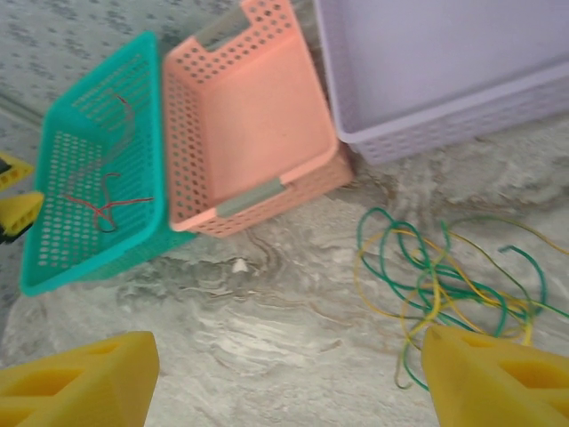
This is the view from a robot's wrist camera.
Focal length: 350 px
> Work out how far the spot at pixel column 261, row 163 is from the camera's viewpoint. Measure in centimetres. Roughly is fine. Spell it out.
forty-six centimetres
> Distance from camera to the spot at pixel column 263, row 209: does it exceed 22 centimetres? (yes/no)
yes
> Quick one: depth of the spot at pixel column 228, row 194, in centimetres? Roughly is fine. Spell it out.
forty-seven centimetres
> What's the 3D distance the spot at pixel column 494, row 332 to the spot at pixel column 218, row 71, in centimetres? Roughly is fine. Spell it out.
fifty centimetres
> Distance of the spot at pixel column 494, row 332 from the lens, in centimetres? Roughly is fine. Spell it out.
twenty-nine centimetres
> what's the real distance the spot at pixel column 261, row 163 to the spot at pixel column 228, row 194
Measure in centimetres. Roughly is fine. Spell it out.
six centimetres
